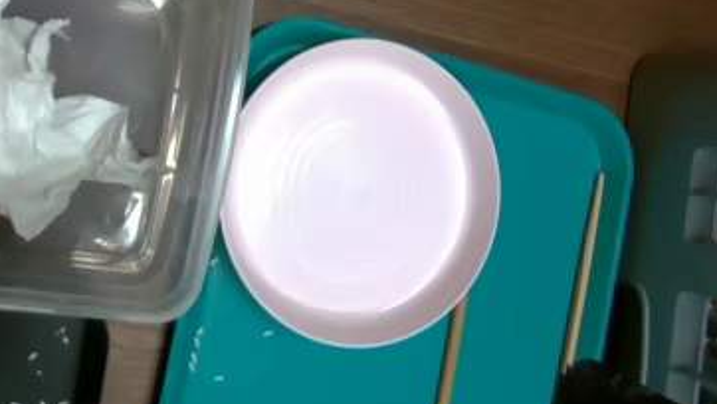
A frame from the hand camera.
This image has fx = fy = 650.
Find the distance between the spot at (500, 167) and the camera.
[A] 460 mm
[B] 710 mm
[A]
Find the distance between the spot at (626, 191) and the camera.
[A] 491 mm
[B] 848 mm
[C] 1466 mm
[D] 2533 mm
[A]
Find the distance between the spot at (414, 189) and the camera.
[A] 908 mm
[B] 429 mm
[B]
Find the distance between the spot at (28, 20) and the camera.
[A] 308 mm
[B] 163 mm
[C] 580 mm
[A]
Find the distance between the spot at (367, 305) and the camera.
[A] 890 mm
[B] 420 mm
[B]
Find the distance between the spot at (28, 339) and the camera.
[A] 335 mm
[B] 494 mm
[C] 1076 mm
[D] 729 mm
[A]
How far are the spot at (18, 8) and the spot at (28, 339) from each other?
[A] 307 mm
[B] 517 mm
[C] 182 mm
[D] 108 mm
[C]
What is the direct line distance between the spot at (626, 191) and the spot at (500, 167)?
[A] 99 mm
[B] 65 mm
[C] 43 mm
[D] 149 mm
[A]
